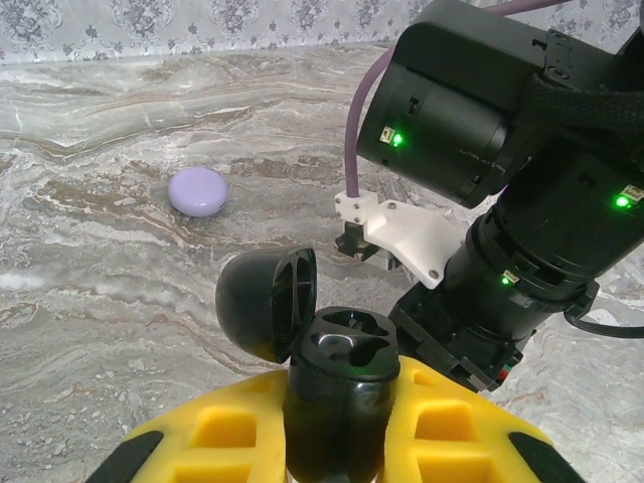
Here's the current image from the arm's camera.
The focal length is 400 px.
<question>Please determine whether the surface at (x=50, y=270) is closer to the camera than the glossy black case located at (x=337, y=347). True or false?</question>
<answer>False.</answer>
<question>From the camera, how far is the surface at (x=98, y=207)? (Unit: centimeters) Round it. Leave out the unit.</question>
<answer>32</answer>
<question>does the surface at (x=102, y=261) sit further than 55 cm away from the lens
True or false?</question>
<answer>False.</answer>
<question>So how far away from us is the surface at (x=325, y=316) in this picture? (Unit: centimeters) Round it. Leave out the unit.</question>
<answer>9</answer>
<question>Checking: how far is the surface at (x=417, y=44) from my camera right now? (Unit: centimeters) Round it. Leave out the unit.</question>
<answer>14</answer>
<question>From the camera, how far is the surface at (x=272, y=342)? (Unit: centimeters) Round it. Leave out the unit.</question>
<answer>7</answer>
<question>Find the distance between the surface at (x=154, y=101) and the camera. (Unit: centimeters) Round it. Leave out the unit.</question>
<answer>41</answer>
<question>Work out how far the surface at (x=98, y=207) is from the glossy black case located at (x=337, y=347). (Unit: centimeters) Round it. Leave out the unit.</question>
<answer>31</answer>
